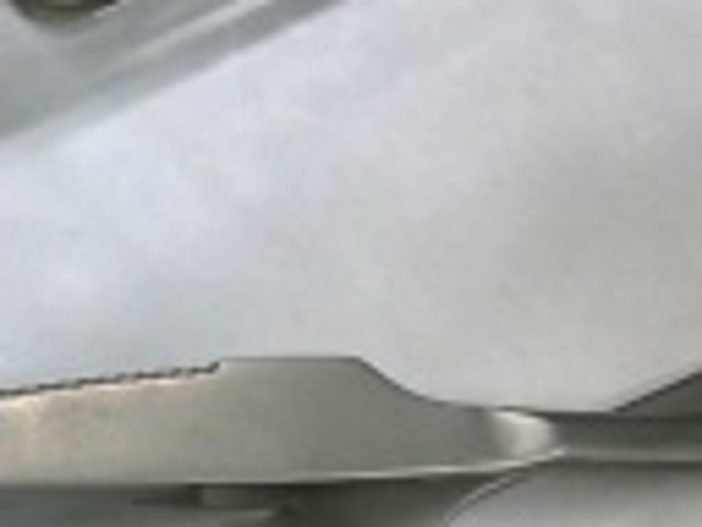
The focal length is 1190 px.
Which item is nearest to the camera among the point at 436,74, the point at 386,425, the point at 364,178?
the point at 386,425

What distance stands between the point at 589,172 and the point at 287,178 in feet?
0.24

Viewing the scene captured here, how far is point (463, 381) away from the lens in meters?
0.23

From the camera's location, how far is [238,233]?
0.23m

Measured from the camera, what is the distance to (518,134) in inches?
10.62

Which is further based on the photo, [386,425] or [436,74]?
[436,74]

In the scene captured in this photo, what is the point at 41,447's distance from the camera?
17.1 cm

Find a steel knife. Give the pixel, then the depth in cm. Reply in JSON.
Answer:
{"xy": [265, 425], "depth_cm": 18.7}

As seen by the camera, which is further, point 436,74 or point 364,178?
point 436,74

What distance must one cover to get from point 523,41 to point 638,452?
4.45 inches

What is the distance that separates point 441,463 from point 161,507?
4.5cm

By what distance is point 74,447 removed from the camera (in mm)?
173

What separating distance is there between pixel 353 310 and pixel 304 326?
1.1 centimetres

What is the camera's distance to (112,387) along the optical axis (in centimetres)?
17.9

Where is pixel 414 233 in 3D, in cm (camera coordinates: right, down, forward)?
(1.3, -0.7, 24.2)

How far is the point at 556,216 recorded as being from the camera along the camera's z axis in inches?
10.21

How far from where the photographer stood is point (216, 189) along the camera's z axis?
231 millimetres

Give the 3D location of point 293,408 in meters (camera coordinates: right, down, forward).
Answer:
(-0.009, 0.022, 0.190)
